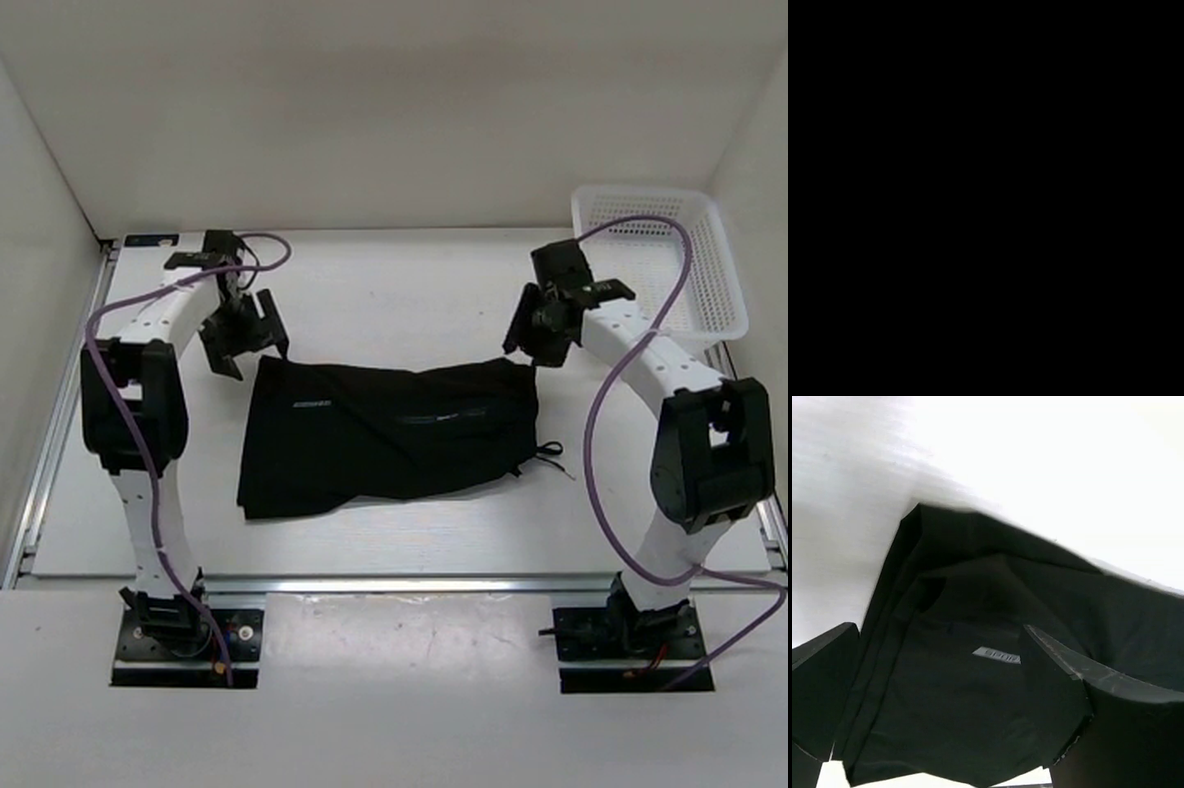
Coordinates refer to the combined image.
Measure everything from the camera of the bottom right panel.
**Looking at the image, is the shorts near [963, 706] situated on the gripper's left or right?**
right

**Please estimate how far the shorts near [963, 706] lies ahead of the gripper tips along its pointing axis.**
13mm

